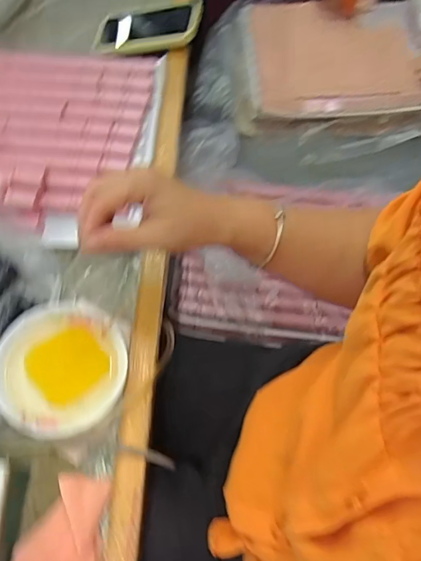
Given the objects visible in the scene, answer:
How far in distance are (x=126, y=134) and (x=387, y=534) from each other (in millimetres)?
517

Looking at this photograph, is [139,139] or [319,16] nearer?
[139,139]

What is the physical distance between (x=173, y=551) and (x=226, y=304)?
0.424 m

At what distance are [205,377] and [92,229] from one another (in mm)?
275

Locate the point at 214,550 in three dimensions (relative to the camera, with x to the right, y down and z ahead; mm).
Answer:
(4, 250, 363)

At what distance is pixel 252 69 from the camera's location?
989 millimetres

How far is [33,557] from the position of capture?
0.333 meters

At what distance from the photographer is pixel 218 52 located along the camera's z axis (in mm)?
971

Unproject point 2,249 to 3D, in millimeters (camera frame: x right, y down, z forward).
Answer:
(-238, -33, 475)

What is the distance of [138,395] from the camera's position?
39.4cm

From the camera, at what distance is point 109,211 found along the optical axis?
347 millimetres

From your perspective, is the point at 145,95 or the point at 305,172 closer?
the point at 145,95

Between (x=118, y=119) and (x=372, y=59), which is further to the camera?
(x=372, y=59)

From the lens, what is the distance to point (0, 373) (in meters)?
0.400

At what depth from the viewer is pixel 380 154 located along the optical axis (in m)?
0.981

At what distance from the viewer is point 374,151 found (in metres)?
0.968

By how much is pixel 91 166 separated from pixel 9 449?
35.0 cm

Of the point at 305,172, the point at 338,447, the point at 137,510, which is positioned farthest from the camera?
the point at 305,172

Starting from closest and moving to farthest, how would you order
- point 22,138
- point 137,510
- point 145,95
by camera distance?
point 137,510
point 22,138
point 145,95

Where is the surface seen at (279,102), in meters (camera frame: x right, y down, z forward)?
(0.131, -0.343, 0.928)

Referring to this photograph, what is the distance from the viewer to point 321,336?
0.750 meters

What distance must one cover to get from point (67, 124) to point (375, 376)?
19.56 inches

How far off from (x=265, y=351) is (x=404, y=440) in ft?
1.103
